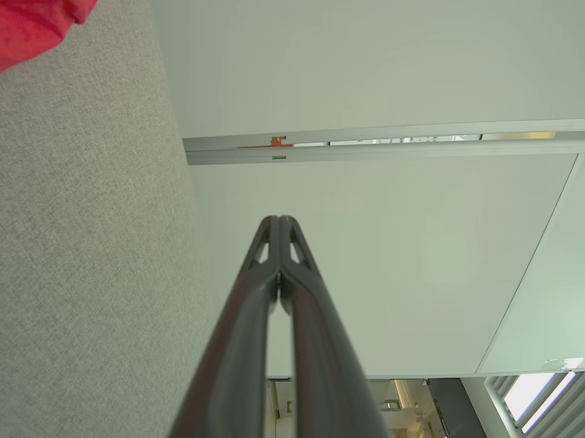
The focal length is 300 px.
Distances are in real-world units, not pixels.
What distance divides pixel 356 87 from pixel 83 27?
1.825 feet

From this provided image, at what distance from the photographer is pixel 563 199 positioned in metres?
0.805

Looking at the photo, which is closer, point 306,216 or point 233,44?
point 233,44

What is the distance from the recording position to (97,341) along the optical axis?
20.6 cm

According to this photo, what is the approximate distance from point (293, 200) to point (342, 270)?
0.281 meters

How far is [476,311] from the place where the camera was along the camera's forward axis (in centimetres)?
101.8

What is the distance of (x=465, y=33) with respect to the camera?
1.941 feet

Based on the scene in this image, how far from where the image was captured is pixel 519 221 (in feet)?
2.725

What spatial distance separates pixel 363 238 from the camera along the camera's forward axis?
85.7 cm

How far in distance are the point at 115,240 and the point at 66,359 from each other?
8.9cm

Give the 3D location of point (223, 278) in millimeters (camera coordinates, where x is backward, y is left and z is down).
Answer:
(-936, 217, 188)

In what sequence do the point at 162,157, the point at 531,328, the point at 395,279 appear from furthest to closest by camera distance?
the point at 531,328, the point at 395,279, the point at 162,157

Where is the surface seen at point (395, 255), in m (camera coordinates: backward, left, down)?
(-0.886, -0.299, 0.102)

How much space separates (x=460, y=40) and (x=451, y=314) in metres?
0.820

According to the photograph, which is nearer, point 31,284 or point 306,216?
point 31,284

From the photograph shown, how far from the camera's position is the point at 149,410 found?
0.276 m

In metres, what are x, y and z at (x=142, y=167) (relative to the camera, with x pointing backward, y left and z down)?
(-0.275, 0.144, -0.050)

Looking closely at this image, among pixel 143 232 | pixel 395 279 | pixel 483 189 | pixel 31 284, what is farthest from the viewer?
pixel 395 279

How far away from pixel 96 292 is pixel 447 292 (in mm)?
1002

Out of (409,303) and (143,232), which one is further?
(409,303)

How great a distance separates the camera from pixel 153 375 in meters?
0.287

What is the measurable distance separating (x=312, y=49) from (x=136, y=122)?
18.51 inches

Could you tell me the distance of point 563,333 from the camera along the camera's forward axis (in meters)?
1.085
